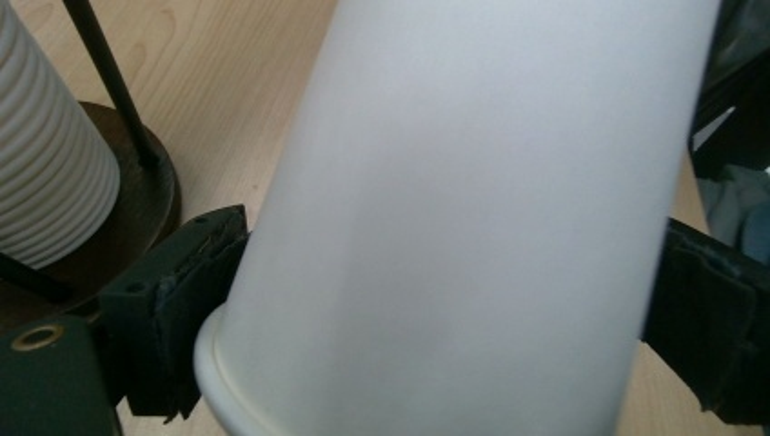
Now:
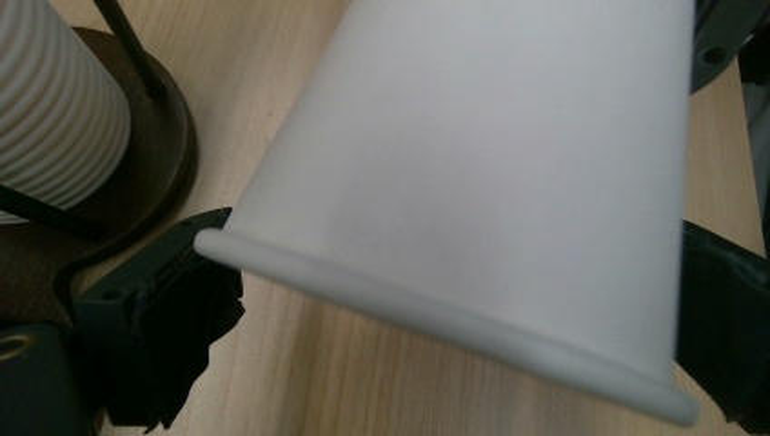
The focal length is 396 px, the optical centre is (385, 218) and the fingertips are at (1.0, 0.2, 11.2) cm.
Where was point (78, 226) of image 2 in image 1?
[47, 286]
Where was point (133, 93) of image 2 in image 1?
[126, 162]
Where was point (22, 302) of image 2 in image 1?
out of view
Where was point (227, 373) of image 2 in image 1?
out of view
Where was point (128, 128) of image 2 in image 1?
[115, 191]
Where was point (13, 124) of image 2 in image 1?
[4, 181]
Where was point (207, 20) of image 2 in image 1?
[206, 102]
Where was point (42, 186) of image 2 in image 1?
[19, 243]
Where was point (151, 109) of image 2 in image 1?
[141, 178]
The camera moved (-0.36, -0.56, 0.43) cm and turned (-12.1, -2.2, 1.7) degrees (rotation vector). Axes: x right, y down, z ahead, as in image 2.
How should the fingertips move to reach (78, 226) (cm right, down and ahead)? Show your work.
Same point in image 1: (47, 286)
Lens distortion: small
Corrected for the turn = (47, 286) rotated by (12.1, 2.2, -1.7) degrees = (78, 210)
Parallax in y = 210 - 226 = -16 px
Pixels from centre = 210 - 218 = -8 px
Depth = (focal length · move down - pixels from centre · move ahead) / parallax = (396 · (-0.56) - (-8) · 0.43) / (-16) = (-221.76 - (-3.44)) / (-16) = -218.32 / (-16) = 13.6 cm
Right of the camera = (x - centre x) · depth / focal length = (78 - 385) · 13.6 / 396 = -10.5 cm
Down from the camera = (y - centre y) · depth / focal length = (226 - 218) · 13.6 / 396 = 0.3 cm
From the fingertips = (right, down, depth) - fingertips = (-10.5, 0.3, 13.6) - (1.0, 0.2, 11.2) = (-11.5, 0.1, 2.4) cm
Between the fingers? no
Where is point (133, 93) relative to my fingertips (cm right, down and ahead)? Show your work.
Same point in image 1: (126, 162)
Lens distortion: small, but the shift is too small to rely on once the turn is undone
Estimated depth ≈ 16.6 cm
Right of the camera = (x - centre x) · depth / focal length = (133 - 385) · 16.6 / 396 = -10.6 cm
Down from the camera = (y - centre y) · depth / focal length = (93 - 218) · 16.6 / 396 = -5.2 cm
From the fingertips = (right, down, depth) - fingertips = (-10.6, -5.2, 16.6) - (1.0, 0.2, 11.2) = (-11.6, -5.4, 5.4) cm
Between the fingers? no
